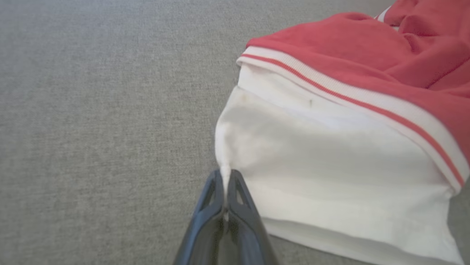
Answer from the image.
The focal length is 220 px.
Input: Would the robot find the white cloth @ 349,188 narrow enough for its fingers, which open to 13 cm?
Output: Yes.
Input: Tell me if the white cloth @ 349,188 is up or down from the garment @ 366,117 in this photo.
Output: Down.
